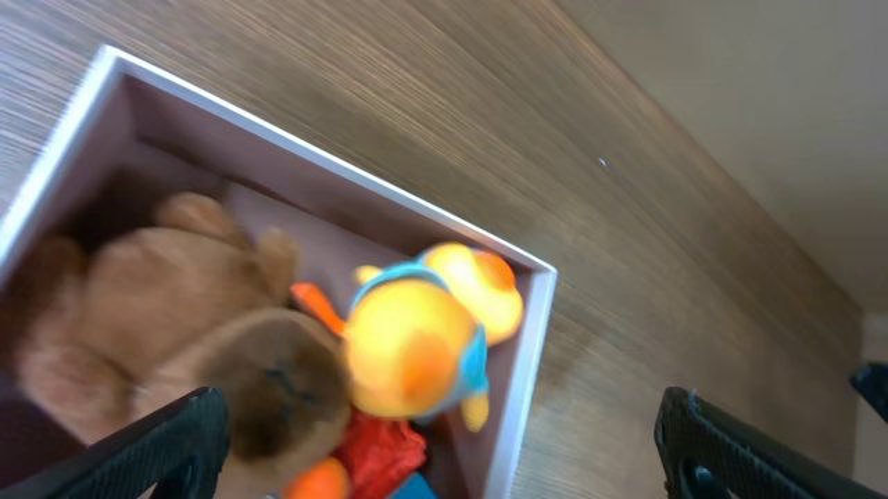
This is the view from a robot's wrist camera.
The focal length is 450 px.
Q: In the wrist view, how should the gripper be shifted to sit in line with the container near <153, 139>, in cm? Answer in a sentence.
A: The gripper is lined up with the container near <153, 139> once it moves 12.9 centimetres to the left and 2.9 centimetres up.
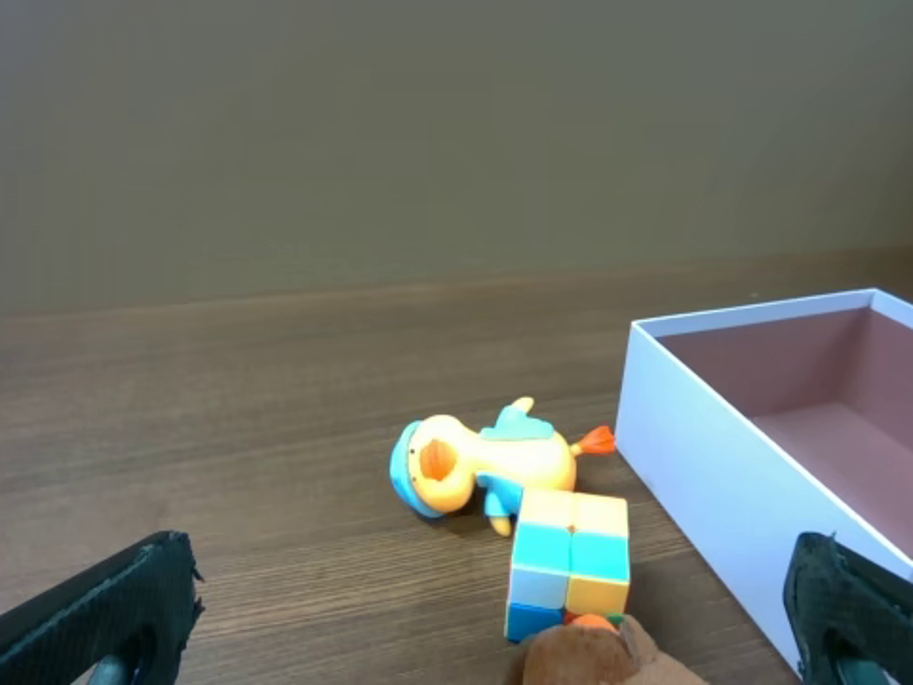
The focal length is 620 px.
Q: In the wrist view, how should the gripper be shifted to sit in line with the pastel cube near <524, 619>, in cm? Answer in a sentence.
A: The gripper is lined up with the pastel cube near <524, 619> once it moves 1.3 centimetres to the right and 15.3 centimetres down.
